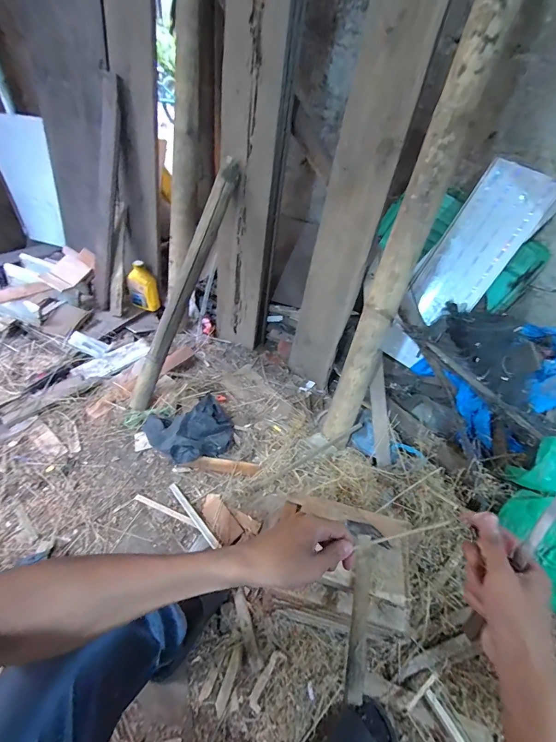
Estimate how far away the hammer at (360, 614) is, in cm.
55.5
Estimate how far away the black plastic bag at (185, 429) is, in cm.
97.7
